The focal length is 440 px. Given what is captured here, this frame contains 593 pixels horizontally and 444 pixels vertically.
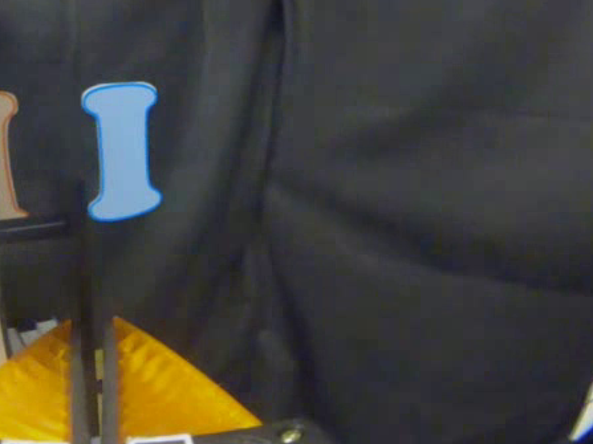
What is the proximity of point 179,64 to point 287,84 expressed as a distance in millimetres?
285

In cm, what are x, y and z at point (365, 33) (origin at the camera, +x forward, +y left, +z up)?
(86.1, -18.9, 43.6)

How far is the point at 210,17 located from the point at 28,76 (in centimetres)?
45.2

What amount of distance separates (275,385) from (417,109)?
95.5 cm

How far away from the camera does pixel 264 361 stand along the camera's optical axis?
50.22 inches

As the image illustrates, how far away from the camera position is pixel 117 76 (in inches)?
29.49

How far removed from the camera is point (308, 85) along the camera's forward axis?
973 millimetres

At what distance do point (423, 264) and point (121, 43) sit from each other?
81.2cm

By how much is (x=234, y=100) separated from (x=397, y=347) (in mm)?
750

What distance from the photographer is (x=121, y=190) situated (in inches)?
32.99

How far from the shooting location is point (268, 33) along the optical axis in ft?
3.147

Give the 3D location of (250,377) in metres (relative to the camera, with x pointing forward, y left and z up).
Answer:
(1.337, 0.099, -0.572)

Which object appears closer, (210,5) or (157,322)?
(210,5)

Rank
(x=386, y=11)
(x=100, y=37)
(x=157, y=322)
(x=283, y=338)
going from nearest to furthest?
(x=100, y=37)
(x=386, y=11)
(x=157, y=322)
(x=283, y=338)

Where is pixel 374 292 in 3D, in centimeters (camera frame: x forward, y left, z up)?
(96.6, -19.1, -17.9)

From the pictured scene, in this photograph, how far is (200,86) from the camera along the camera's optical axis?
0.892 metres

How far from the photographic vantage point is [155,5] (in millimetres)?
765

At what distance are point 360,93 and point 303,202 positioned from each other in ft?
1.044

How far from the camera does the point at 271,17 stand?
3.118ft

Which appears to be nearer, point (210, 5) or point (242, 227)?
point (210, 5)

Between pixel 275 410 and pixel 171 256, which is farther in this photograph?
pixel 275 410

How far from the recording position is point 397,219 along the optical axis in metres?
0.894

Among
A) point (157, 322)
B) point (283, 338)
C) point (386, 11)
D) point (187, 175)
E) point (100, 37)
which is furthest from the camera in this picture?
point (283, 338)
